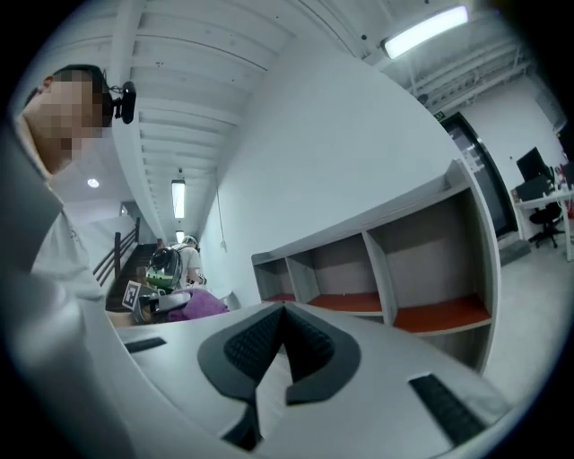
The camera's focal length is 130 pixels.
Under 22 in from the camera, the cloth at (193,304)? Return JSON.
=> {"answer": true}
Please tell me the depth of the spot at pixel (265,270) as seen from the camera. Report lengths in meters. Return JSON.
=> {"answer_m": 0.736}
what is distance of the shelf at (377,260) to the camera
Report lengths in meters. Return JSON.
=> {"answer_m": 0.283}
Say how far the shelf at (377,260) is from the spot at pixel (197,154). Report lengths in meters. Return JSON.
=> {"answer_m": 2.618}
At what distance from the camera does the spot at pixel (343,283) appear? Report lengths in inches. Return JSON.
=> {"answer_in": 18.4}
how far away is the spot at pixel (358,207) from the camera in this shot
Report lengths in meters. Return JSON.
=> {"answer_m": 0.445}
